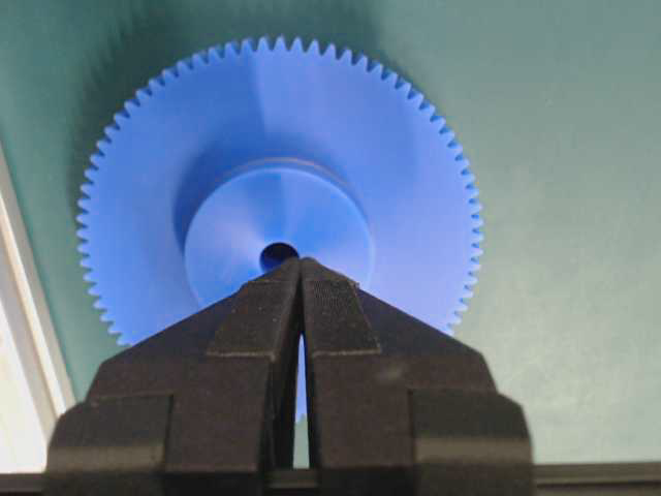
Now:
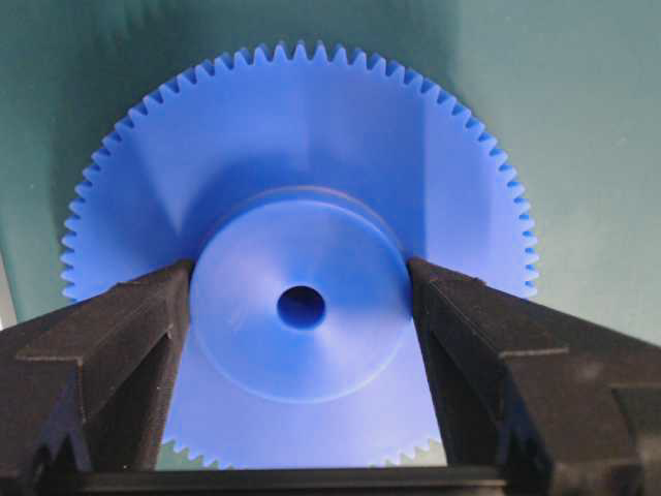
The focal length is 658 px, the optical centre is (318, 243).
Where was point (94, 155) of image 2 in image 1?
[98, 143]
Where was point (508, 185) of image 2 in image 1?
[448, 145]
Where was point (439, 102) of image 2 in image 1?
[383, 79]
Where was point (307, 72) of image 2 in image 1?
[269, 63]
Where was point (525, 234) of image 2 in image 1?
[467, 187]
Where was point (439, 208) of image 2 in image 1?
[389, 169]
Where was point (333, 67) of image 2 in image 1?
[290, 57]
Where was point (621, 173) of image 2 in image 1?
[551, 132]
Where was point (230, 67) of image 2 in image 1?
[206, 62]
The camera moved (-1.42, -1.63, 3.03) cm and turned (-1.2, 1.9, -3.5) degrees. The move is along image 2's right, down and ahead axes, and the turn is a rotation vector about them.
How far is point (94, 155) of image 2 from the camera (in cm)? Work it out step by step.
Match in image 1: (98, 143)
Lens distortion: small
Without the rotation = (98, 143) rotated by (1.2, -1.9, 3.5) degrees = (80, 113)
Parallax in y = 113 - 155 = -42 px
Pixels from centre = 113 - 243 = -130 px
Depth = (focal length * move down - pixels from centre * move ahead) / parallax = (658 * (-1.63) - (-130) * 3.03) / (-42) = (-1072.54 - (-393.9)) / (-42) = -678.64 / (-42) = 16.2 cm
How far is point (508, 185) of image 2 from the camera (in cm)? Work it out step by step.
Match in image 1: (448, 145)
Lens distortion: small
Without the rotation = (448, 145) rotated by (1.2, -1.9, 3.5) degrees = (432, 139)
Parallax in x = 432 - 508 = -76 px
Pixels from centre = 432 - 318 = 114 px
Depth = (focal length * move right - pixels from centre * move ahead) / parallax = (658 * (-1.42) - 114 * 3.03) / (-76) = (-934.36 - 345.42) / (-76) = -1279.78 / (-76) = 16.8 cm
